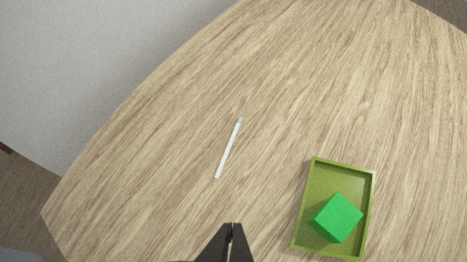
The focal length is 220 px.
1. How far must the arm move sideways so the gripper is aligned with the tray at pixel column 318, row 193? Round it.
right 11 cm
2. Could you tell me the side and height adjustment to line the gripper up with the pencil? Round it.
left 2 cm, up 1 cm
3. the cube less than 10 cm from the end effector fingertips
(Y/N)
N
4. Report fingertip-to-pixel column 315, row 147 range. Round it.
about 24 cm
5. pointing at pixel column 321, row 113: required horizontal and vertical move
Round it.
right 14 cm, up 7 cm
